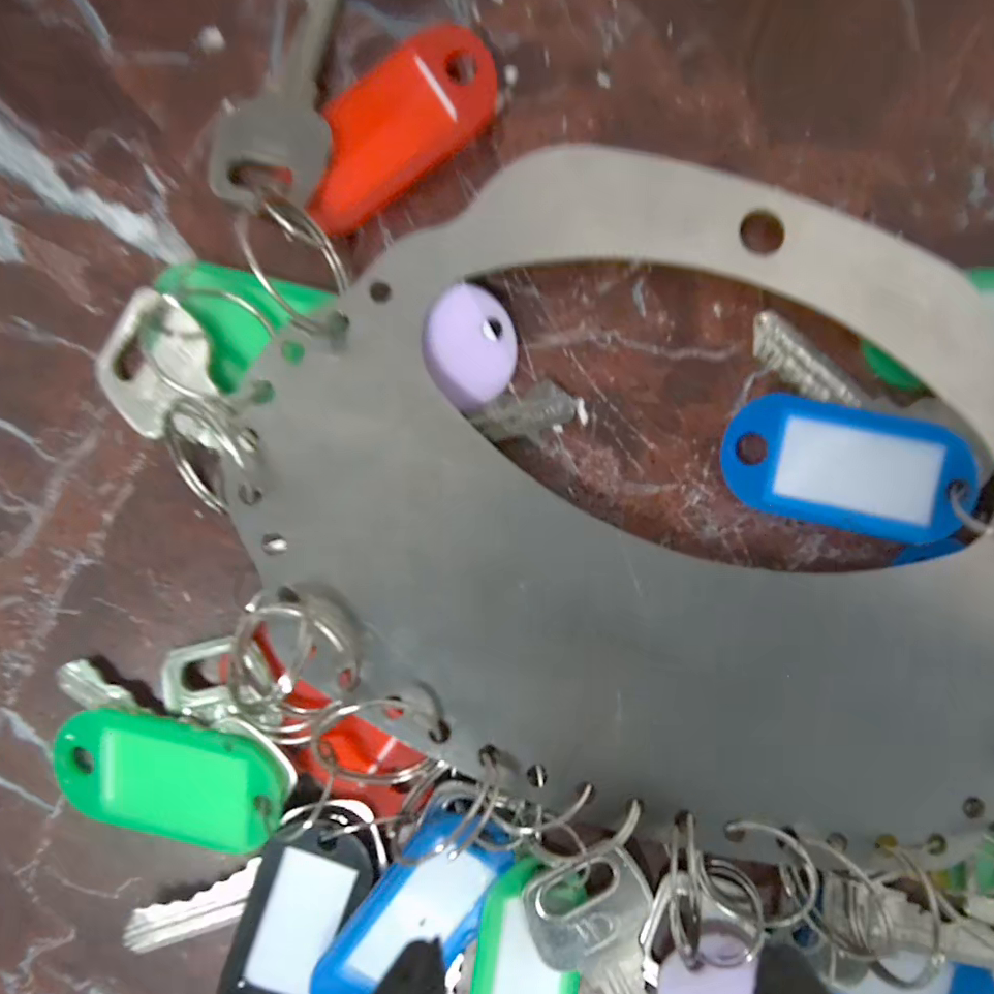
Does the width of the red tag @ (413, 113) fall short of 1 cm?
nope
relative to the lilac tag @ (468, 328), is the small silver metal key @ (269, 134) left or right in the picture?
left
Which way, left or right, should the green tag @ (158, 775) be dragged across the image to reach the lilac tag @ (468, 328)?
right
